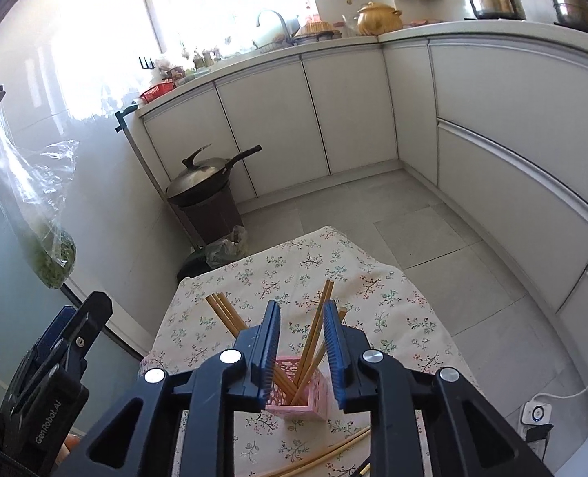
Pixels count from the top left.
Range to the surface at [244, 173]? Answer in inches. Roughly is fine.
~48 in
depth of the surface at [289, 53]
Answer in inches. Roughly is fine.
~35 in
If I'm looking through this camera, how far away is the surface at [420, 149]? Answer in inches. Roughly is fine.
~39 in
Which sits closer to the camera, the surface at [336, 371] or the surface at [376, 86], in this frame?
The surface at [336, 371]
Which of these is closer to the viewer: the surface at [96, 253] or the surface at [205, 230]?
The surface at [96, 253]
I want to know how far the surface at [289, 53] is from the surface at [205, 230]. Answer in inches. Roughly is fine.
~35 in
